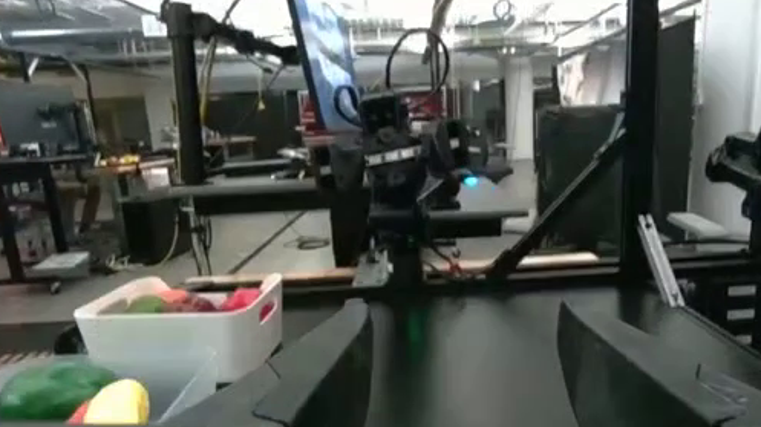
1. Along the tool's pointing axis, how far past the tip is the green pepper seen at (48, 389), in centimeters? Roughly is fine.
Looks like 23 cm.
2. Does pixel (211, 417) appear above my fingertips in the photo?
No.
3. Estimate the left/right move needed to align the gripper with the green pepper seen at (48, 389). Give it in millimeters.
I'd say 310 mm to the left.
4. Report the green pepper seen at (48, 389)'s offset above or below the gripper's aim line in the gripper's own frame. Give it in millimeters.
It's 195 mm down.
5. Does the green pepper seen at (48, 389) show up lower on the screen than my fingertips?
Yes.
